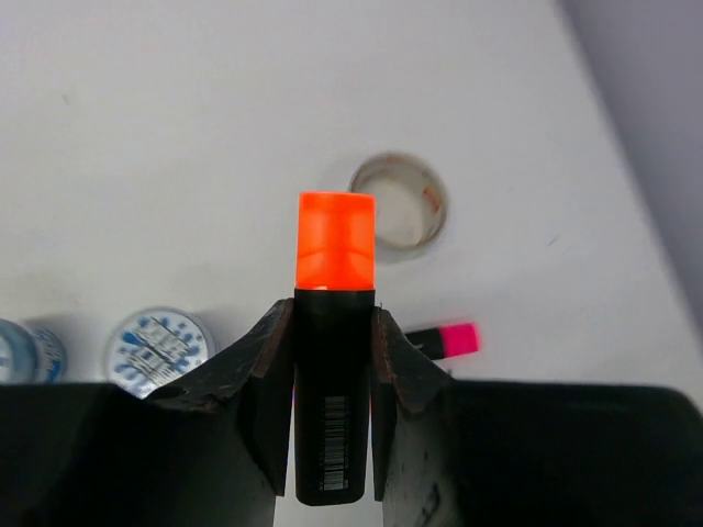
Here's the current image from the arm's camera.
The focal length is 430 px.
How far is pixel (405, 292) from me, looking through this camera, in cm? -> 37.7 cm
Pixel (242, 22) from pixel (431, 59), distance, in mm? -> 190 mm
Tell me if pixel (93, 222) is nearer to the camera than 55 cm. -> Yes
